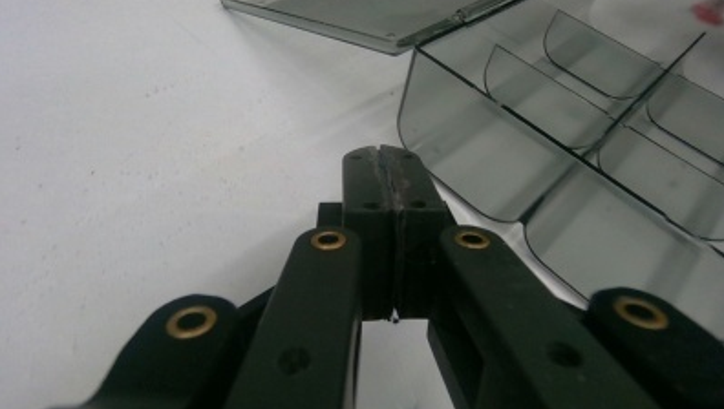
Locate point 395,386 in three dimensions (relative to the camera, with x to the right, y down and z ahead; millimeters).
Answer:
(9, 50, 108)

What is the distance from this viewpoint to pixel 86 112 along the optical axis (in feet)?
0.490

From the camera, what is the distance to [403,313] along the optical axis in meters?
0.087

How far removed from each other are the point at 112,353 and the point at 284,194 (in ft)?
0.228

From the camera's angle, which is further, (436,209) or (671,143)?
(671,143)

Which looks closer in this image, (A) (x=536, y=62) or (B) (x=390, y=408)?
(B) (x=390, y=408)

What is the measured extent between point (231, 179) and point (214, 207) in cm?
1.3

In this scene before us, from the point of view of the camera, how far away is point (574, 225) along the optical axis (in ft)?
0.406

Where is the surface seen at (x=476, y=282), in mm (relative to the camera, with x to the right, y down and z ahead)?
(19, 13, 65)

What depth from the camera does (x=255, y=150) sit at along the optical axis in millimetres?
151

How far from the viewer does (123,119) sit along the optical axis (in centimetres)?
15.0

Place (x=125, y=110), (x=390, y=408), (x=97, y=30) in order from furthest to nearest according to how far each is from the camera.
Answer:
(x=97, y=30), (x=125, y=110), (x=390, y=408)

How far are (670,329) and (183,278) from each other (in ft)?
0.378

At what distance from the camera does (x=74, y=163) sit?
0.442 feet

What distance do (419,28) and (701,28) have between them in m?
0.257

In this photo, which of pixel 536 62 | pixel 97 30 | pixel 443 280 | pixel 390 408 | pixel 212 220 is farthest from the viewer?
pixel 536 62

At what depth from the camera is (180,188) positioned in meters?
0.136

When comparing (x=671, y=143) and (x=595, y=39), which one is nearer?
(x=671, y=143)

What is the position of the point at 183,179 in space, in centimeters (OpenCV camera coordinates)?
(-6.3, -0.9, 13.8)

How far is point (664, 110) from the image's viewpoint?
7.85 inches

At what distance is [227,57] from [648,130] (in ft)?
0.670

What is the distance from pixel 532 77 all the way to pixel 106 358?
217 millimetres

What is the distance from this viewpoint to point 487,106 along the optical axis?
0.121 m
